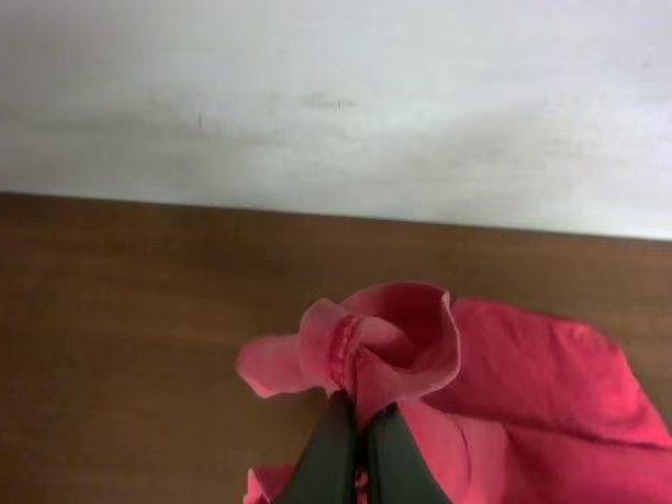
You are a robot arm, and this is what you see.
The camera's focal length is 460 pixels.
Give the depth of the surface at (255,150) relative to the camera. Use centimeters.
41.9
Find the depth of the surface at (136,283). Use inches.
18.9
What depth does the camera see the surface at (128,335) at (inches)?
18.0
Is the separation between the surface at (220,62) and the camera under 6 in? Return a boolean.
False
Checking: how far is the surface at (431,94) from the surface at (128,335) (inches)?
14.2
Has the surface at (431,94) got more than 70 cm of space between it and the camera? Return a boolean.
False
